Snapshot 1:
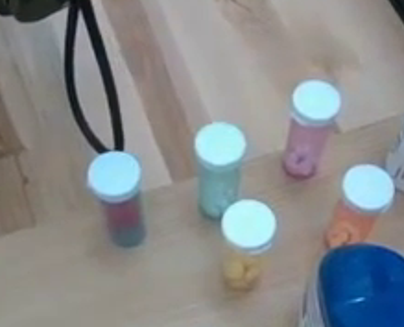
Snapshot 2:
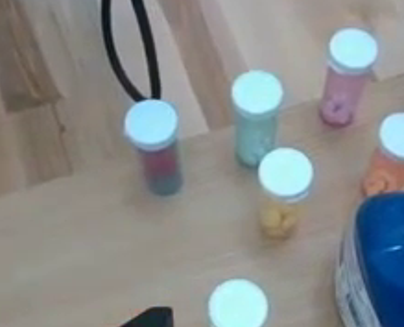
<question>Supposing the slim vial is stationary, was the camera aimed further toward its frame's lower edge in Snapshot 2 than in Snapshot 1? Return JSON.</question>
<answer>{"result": "yes"}</answer>
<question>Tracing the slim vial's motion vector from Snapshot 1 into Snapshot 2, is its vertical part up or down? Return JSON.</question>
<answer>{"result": "up"}</answer>
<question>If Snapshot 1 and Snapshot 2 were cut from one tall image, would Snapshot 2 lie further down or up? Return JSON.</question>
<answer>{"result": "down"}</answer>
